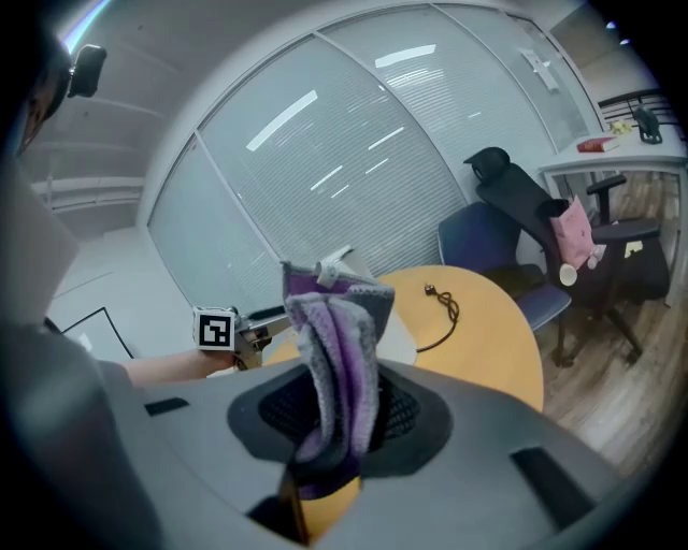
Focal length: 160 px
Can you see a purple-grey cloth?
Yes.

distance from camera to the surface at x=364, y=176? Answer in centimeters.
Approx. 76.2cm.

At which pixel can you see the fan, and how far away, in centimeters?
I don't see any fan in this image.

